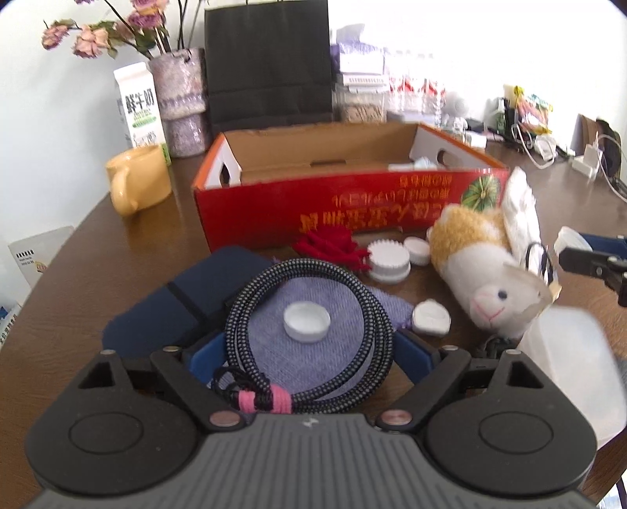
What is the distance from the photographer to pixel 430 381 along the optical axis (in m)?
0.076

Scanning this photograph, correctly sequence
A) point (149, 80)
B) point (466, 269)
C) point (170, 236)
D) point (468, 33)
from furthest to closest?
1. point (468, 33)
2. point (149, 80)
3. point (170, 236)
4. point (466, 269)

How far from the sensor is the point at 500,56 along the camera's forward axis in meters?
0.571

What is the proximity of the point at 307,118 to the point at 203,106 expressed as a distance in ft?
0.724

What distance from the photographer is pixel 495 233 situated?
0.631ft

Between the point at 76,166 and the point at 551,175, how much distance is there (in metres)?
1.225

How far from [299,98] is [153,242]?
416mm

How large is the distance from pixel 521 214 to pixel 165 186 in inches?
17.56

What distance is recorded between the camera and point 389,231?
11.09 inches

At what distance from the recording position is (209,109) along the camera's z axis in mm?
532

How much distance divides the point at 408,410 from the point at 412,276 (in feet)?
0.608

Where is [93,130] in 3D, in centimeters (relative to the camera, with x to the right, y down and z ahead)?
(-58.2, -35.0, 56.0)

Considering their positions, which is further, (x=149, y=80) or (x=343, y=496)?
(x=149, y=80)

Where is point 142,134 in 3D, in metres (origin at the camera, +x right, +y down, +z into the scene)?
(-0.332, -0.251, 0.467)

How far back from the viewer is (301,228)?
0.263 m

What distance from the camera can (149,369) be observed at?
0.268 ft

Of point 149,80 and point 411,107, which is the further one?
point 411,107

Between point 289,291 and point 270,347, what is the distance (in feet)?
0.172

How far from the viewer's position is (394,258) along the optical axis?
9.14 inches

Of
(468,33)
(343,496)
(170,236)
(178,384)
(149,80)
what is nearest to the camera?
(343,496)

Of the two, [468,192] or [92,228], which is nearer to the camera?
[468,192]

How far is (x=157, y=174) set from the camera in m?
0.369

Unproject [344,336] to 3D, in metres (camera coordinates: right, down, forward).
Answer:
(0.021, 0.048, 0.183)
